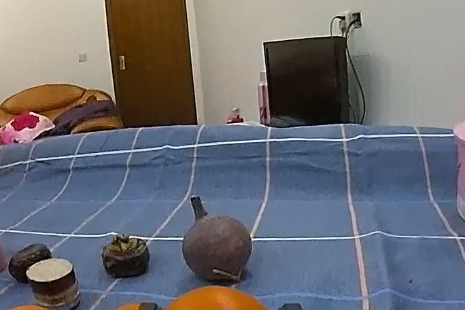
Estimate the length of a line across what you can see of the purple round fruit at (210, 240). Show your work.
Actual size ≈ 4.8 cm
Endpoints: (184, 235), (252, 249)
Size in pixels = √((252 − 184)² + (249 − 235)²) = 69 px
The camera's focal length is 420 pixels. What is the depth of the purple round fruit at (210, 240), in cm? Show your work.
Distance from the camera = focal length × actual size / size in pixels = 420 × 4.8 / 69 = 29.2 cm
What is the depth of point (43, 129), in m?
3.416
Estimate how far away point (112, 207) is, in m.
0.460
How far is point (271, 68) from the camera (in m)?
2.183
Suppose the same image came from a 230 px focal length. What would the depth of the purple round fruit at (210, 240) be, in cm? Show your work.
Distance from the camera = focal length × actual size / size in pixels = 230 × 4.8 / 69 = 16.0 cm
